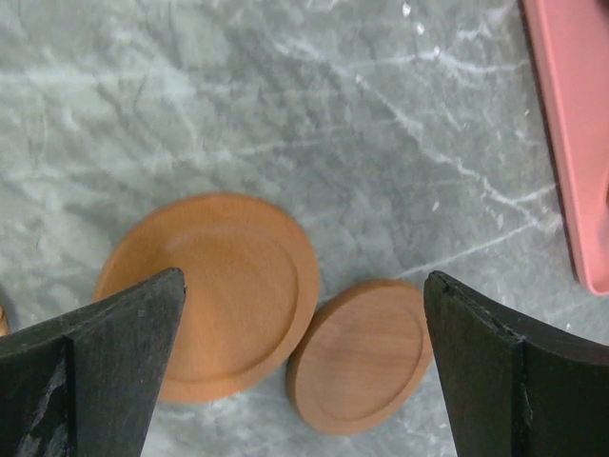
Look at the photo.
<question>Roughly how far is pixel (383, 63) from pixel (505, 398) in the actual scene?</question>
<answer>0.139 m</answer>
<question>Roughly how far is pixel (49, 172) from pixel (493, 355) in the actual scene?</question>
<answer>0.138 m</answer>
<question>Roughly how far is pixel (146, 210) from pixel (42, 116) in the actual scene?</question>
<answer>0.042 m</answer>
<question>How far does the camera sit from pixel (49, 172)?</question>
<answer>0.133 m</answer>
<question>Camera distance of pixel (383, 63)?</question>
<answer>0.173 m</answer>
